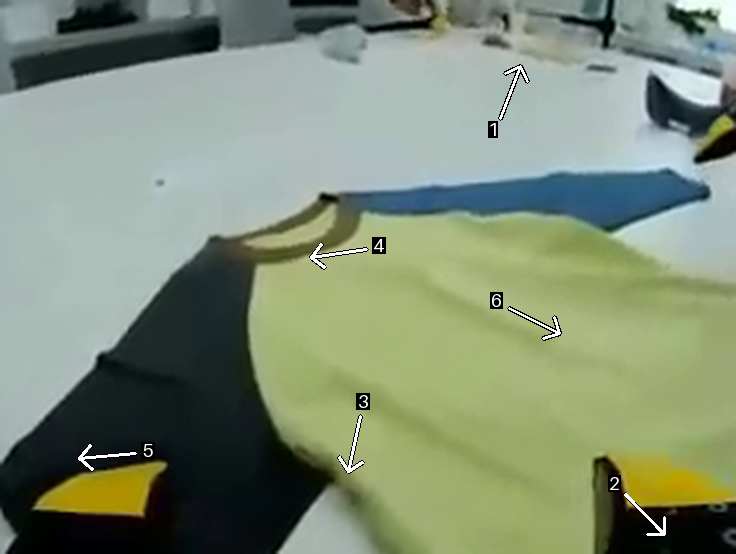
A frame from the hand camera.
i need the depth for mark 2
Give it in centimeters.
Depth: 7.9 cm.
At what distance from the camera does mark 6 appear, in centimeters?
33.5 cm.
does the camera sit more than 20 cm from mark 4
yes
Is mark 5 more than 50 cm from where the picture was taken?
no
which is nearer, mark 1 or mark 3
Mark 3 is closer.
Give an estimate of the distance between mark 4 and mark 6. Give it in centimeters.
18.0 cm
